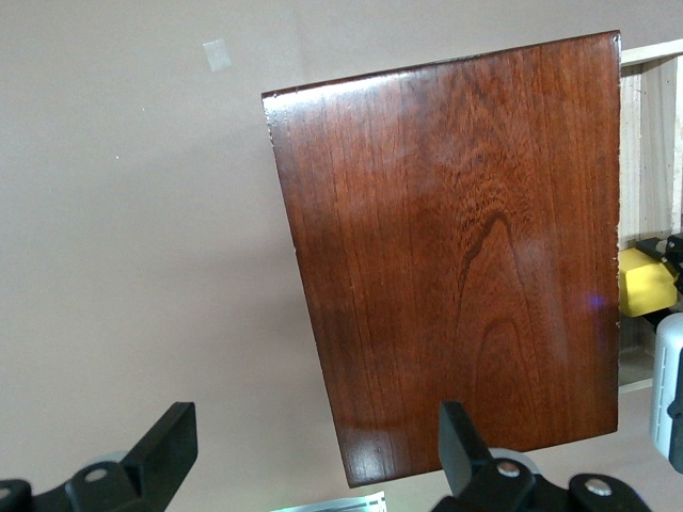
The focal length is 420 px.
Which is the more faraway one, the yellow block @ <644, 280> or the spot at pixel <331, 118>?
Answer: The yellow block @ <644, 280>.
